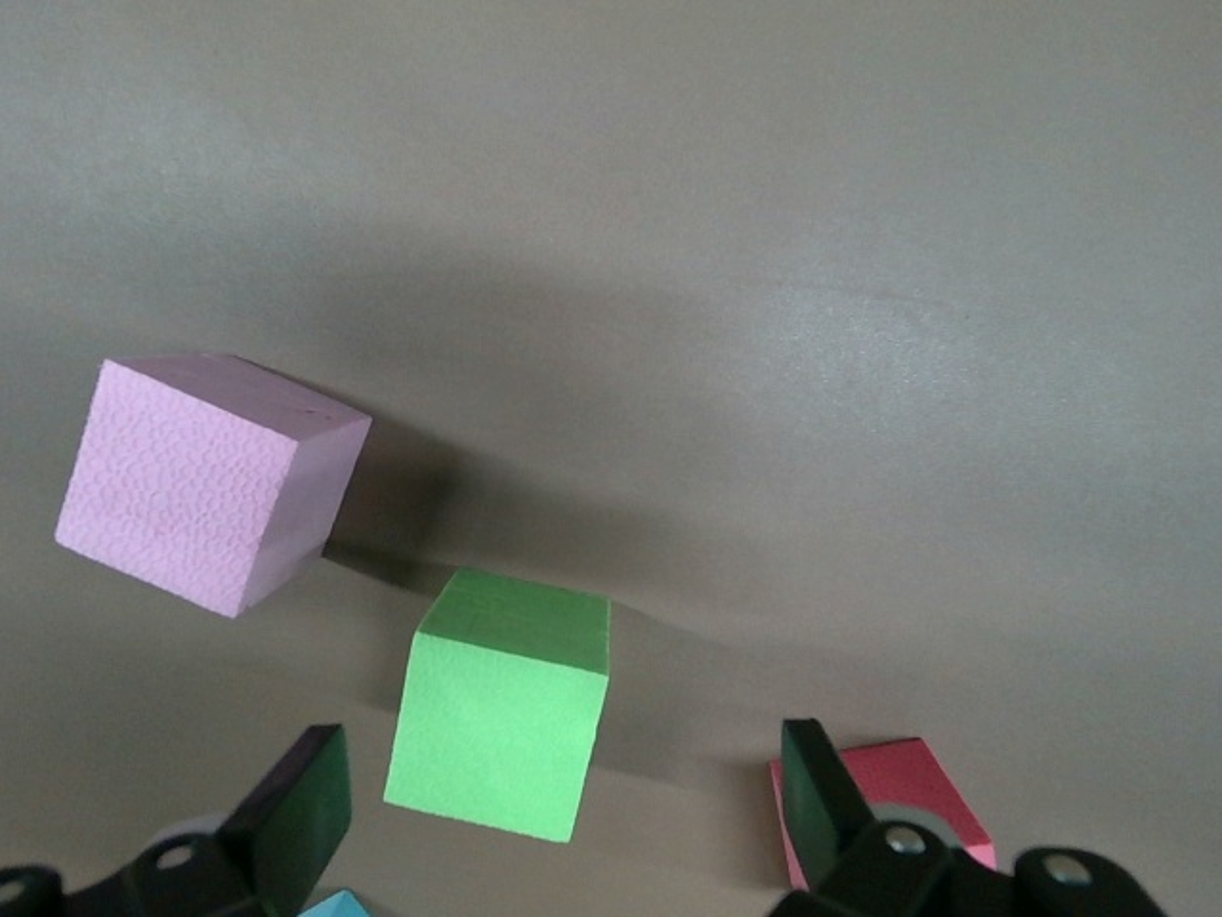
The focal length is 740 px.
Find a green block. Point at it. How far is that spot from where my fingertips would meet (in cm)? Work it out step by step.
Where the fingertips would meet: pixel (566, 730), depth: about 16.4 cm
Green block: pixel (506, 667), depth: about 22.4 cm
Forward = object depth - fingertip depth = 22.4 - 16.4 = 6.0 cm
Right of the fingertips: about -2.2 cm
Down from the fingertips: about 0.3 cm
Total distance = sqrt(forward^2 + right^2 + down^2) = sqrt(6.0^2 + (-2.2)^2 + 0.3^2) = 6.4 cm
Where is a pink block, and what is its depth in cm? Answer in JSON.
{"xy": [214, 467], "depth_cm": 21.3}
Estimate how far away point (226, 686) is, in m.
0.29
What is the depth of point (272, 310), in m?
0.27
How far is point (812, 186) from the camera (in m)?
0.25
